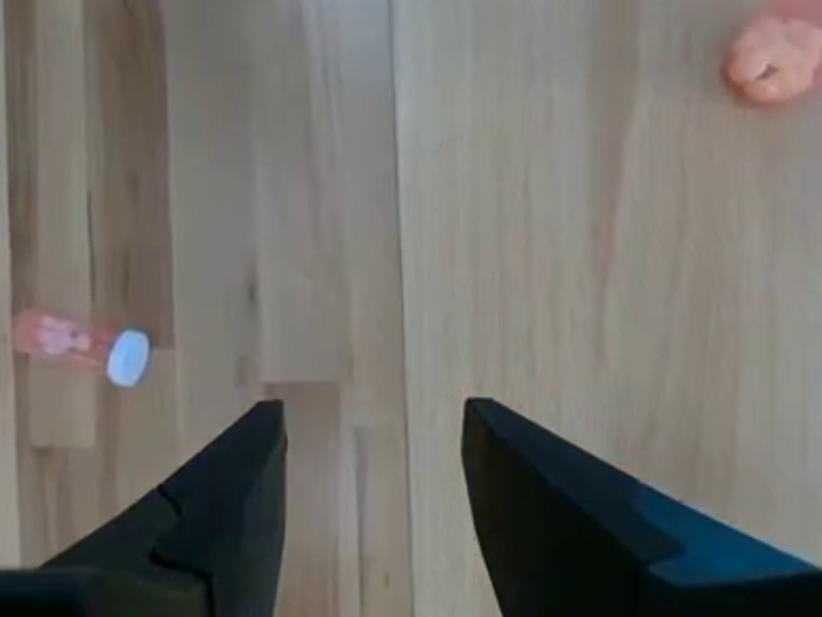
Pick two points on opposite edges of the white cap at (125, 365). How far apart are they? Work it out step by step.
Physical size ~ 2.8 cm
Opposite edges: (119, 385), (137, 333)
Size in the image = sqrt((137 - 119)**2 + (385 - 333)**2) = 55 px
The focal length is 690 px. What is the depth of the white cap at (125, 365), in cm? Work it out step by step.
Distance from the camera = focal length * physical size / size in the image = 690 * 2.8 / 55 = 35.1 cm
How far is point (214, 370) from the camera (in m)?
0.34
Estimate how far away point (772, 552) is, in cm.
6.0
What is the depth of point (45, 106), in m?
0.35
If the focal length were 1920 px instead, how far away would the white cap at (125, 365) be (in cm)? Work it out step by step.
Distance from the camera = focal length * physical size / size in the image = 1920 * 2.8 / 55 = 97.7 cm
